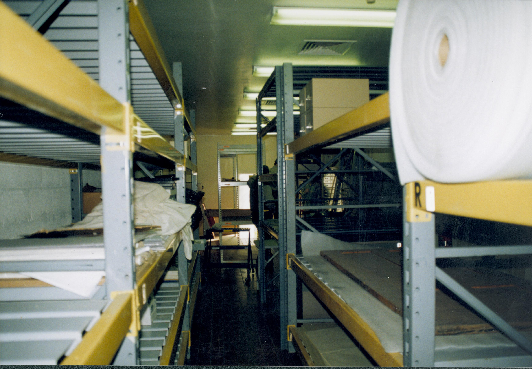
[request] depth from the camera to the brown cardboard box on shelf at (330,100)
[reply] 244 centimetres.
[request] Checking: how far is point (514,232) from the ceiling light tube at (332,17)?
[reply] 253 centimetres.
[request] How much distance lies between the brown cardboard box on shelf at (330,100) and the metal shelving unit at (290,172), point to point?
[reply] 66 centimetres.
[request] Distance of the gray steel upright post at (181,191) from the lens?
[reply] 267 centimetres.
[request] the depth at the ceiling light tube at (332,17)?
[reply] 319 centimetres.
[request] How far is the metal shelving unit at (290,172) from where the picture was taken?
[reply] 276 centimetres.
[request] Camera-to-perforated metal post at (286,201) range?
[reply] 278 centimetres.
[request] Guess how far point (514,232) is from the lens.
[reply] 284 centimetres.
